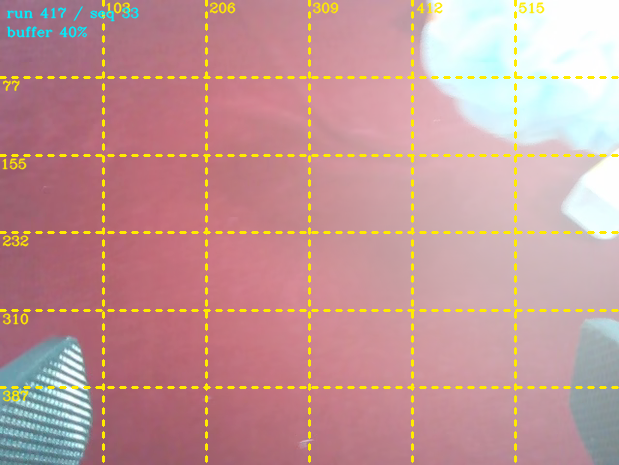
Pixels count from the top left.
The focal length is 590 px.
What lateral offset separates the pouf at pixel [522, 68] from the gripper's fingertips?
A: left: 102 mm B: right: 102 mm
B: right: 102 mm
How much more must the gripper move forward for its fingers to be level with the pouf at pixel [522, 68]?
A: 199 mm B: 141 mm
A: 199 mm
